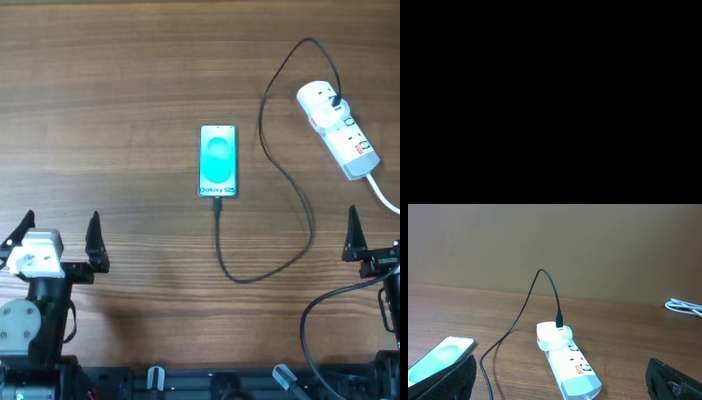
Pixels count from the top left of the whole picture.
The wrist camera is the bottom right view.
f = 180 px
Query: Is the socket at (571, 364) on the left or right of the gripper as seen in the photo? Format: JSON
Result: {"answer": "right"}
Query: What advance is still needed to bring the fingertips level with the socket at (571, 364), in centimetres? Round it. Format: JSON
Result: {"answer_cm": 17}
